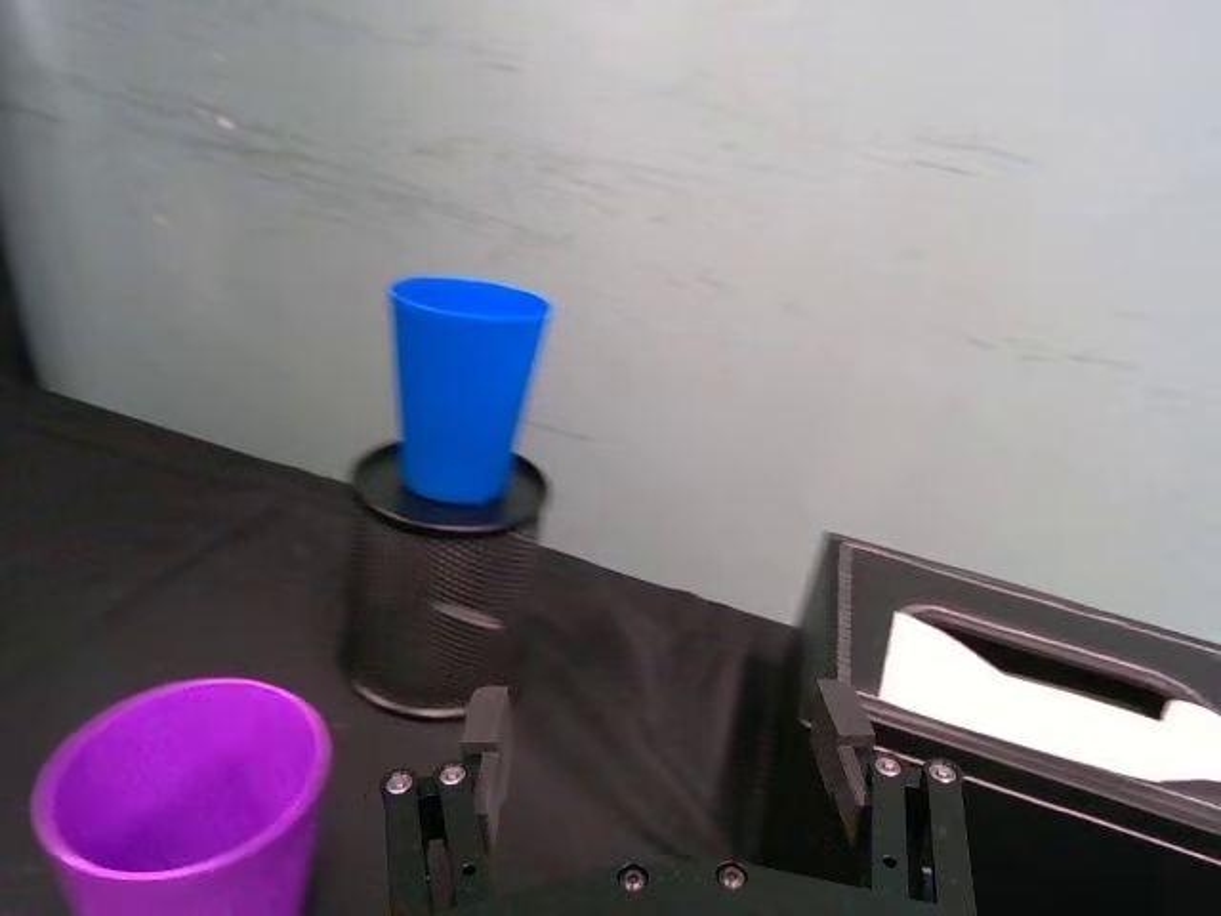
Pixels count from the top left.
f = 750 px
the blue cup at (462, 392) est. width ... 5.0 centimetres
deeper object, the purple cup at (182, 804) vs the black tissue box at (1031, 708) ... The black tissue box
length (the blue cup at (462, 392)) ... 9.7 centimetres
